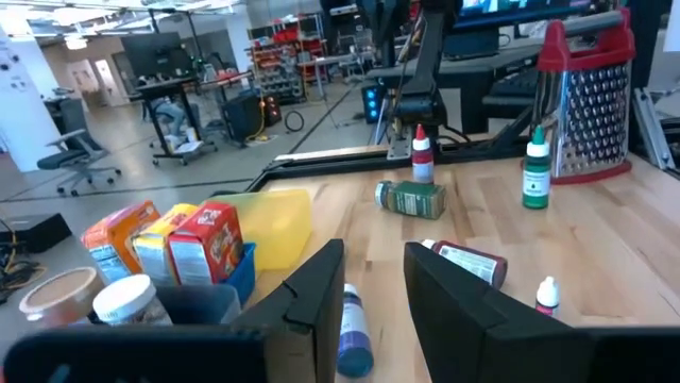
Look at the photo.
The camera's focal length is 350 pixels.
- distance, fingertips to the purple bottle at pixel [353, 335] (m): 0.252
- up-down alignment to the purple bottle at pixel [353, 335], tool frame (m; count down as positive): 0.187
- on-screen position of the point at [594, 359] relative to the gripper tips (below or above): below
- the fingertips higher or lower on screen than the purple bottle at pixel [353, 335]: higher
